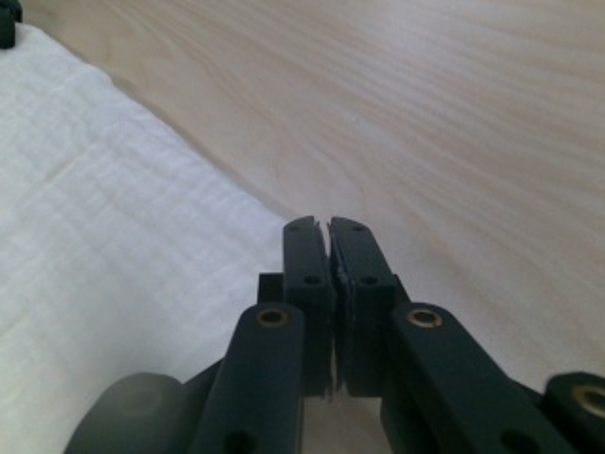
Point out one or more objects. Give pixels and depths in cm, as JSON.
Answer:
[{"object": "white cloth", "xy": [48, 284], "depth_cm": 14.1}]

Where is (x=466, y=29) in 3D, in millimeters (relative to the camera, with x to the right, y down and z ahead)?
(69, -84, 176)

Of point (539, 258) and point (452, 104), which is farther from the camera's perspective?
point (452, 104)

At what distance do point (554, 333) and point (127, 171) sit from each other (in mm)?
155

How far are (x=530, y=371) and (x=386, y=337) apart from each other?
0.056 m

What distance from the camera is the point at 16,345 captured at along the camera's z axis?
0.130 meters

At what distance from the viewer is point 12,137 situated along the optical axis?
0.615ft

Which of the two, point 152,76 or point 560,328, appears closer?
point 560,328

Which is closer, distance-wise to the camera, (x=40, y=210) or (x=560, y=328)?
(x=560, y=328)

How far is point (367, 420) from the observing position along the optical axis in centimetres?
10.3

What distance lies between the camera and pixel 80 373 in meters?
0.122

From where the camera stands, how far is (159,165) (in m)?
0.163

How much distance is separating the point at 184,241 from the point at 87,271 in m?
0.036

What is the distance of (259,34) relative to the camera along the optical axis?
0.650 ft

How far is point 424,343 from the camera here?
6.3 centimetres

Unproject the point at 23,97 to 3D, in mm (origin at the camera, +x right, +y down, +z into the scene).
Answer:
(-142, -66, 203)

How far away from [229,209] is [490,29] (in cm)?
13.2

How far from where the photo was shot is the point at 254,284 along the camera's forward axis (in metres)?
0.126
